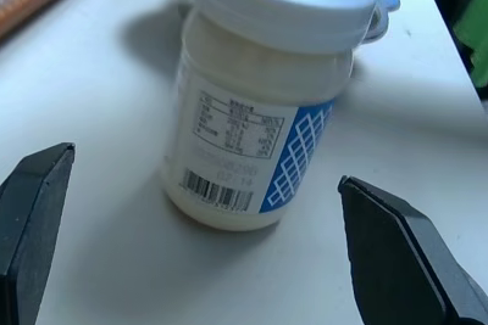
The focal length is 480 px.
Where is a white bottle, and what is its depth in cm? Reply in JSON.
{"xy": [282, 13], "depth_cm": 15.8}
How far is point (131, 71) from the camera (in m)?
0.318
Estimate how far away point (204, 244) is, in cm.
21.2
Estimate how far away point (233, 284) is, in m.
0.201
